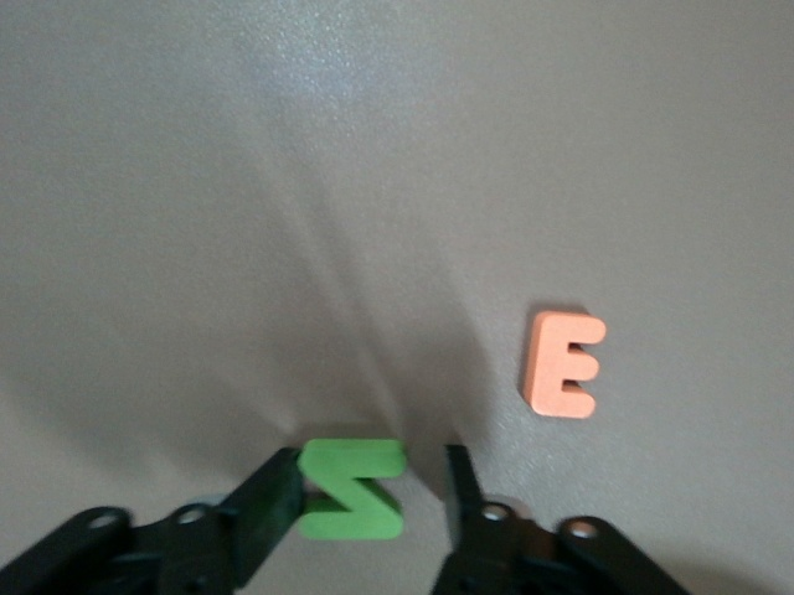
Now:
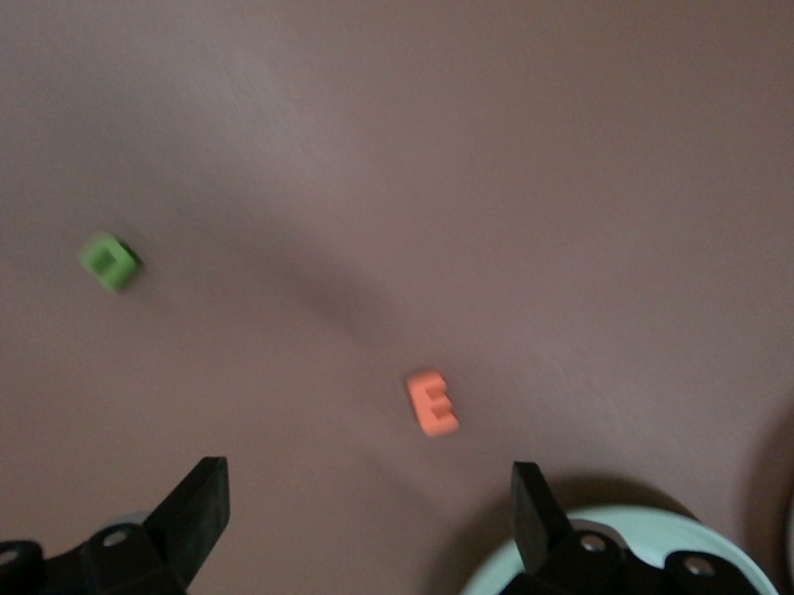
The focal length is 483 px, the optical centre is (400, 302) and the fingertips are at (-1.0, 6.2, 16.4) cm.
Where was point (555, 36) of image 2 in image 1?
out of view
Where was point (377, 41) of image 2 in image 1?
out of view
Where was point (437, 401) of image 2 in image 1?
[577, 362]
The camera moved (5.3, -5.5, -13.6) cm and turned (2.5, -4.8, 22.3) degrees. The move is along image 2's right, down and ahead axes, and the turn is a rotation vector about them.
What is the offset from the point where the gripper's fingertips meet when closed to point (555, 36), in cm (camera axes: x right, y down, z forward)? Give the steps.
In image 1: out of view, so can't triangulate
Depth by eye: about 26.8 cm
Right of the camera: about 8.7 cm
Down from the camera: about -15.0 cm
From the fingertips = (right, down, depth) - fingertips = (8.7, -15.0, 26.8) - (-1.0, 6.2, 16.4) = (9.7, -21.2, 10.4) cm
Between the fingers? no
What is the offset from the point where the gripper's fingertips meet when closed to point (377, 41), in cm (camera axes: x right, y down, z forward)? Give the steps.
In image 1: out of view, so can't triangulate
Depth by eye: about 26.7 cm
Right of the camera: about -1.3 cm
Down from the camera: about -14.6 cm
From the fingertips = (right, down, depth) - fingertips = (-1.3, -14.6, 26.7) - (-1.0, 6.2, 16.4) = (-0.3, -20.8, 10.3) cm
Between the fingers? no
